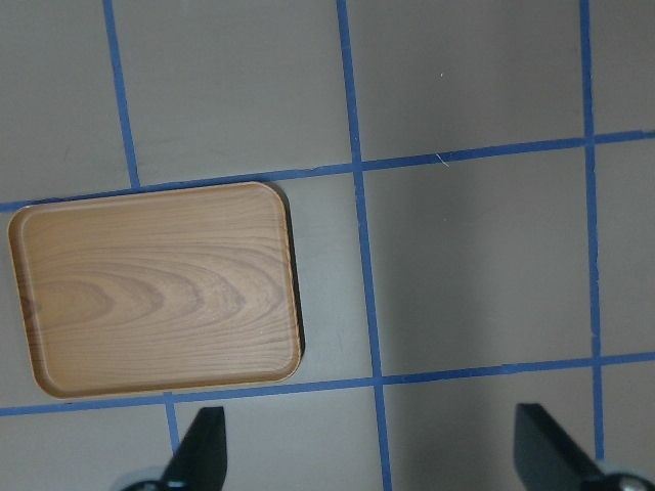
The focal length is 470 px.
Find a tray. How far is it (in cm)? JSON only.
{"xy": [154, 291], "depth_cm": 53.2}
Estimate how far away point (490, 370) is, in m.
0.529
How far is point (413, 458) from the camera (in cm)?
54.6
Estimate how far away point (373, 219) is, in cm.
51.4
